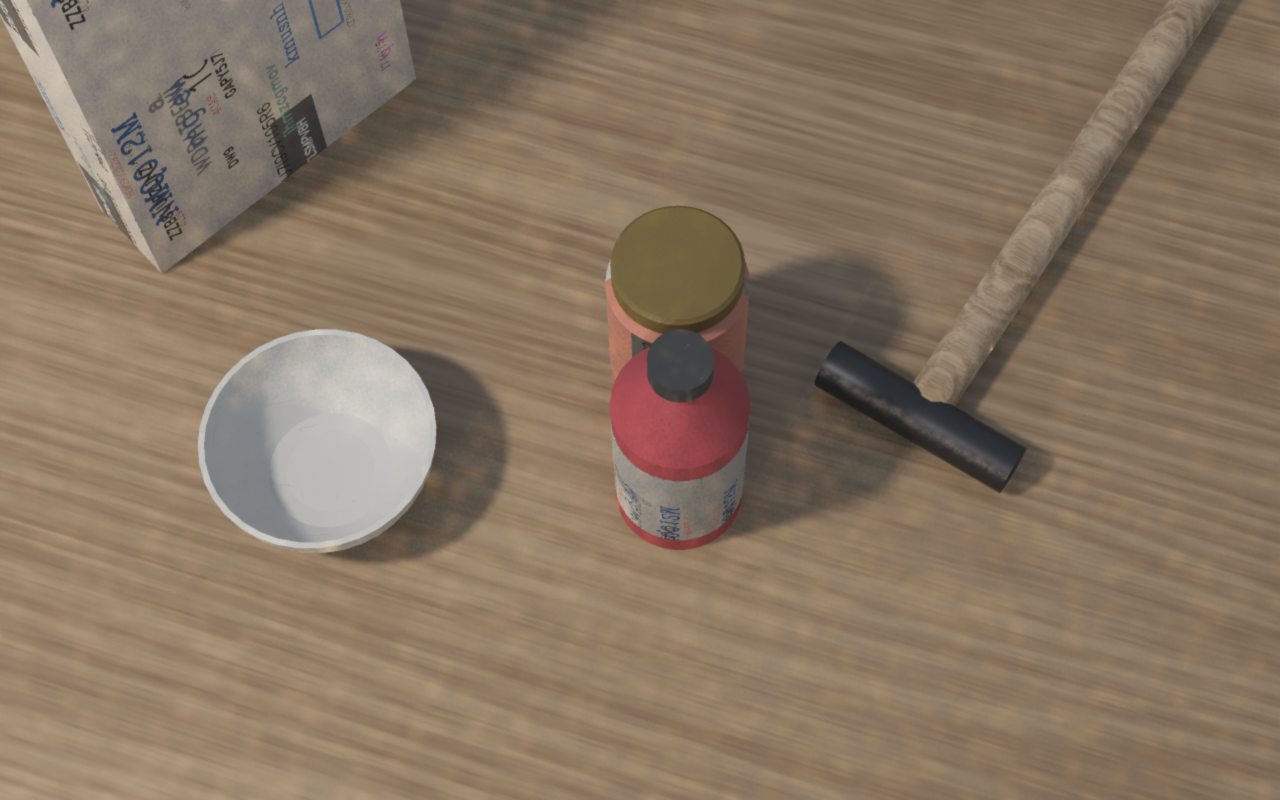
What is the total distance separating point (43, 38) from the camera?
890 mm

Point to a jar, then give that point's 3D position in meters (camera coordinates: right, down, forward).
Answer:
(676, 284), at (0.017, -0.055, 0.949)

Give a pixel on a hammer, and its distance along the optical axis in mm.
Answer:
(1013,274), 1053 mm

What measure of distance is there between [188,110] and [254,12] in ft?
0.199

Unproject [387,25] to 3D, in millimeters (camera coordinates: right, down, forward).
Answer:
(-135, -201, 1077)

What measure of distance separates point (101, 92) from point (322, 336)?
164mm

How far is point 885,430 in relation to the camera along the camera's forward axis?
3.428ft

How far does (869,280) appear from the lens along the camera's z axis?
42.56 inches

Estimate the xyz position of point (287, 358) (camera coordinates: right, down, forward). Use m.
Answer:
(-0.180, -0.021, 1.028)

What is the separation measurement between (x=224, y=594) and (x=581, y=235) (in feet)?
0.889

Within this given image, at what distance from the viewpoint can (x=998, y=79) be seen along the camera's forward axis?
113.2cm

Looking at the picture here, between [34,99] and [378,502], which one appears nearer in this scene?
[378,502]

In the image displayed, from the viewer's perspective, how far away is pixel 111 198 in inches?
41.26

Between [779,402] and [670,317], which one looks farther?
[779,402]

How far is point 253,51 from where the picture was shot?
3.297ft

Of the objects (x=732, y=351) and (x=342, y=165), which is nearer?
(x=732, y=351)

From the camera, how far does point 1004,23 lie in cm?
114.7

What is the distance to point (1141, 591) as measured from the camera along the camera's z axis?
1007mm

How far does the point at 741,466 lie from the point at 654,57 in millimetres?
289
